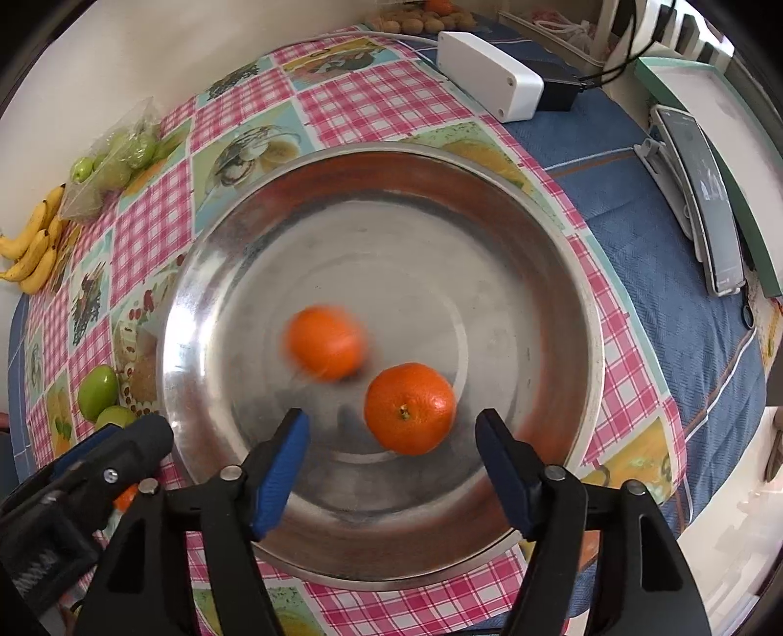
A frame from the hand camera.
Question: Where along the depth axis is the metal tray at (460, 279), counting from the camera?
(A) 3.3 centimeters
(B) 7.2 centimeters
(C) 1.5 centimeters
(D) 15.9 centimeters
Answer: (D)

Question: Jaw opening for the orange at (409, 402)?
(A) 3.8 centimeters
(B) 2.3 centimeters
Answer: (A)

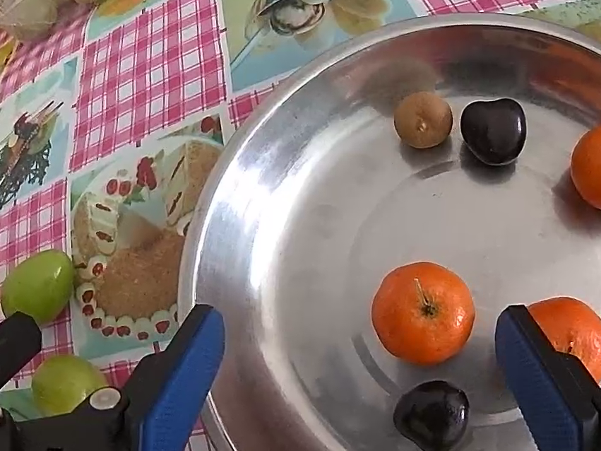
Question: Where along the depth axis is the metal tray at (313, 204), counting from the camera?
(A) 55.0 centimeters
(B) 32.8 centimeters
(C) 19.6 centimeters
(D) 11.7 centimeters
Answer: (C)

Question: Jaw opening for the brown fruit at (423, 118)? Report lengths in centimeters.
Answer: 2.5 centimeters

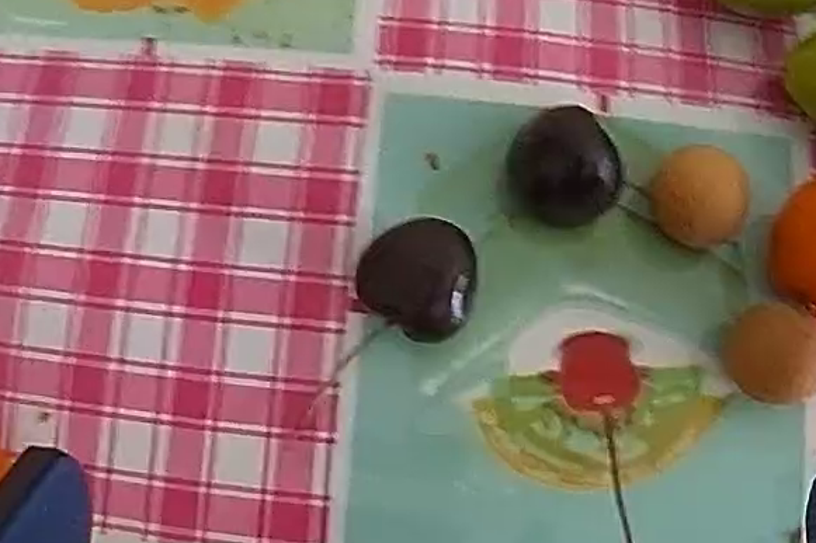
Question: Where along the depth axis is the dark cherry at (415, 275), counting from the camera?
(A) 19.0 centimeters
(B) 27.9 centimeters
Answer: (A)

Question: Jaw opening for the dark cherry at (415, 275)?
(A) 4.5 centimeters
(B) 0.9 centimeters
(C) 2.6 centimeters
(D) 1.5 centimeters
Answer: (C)

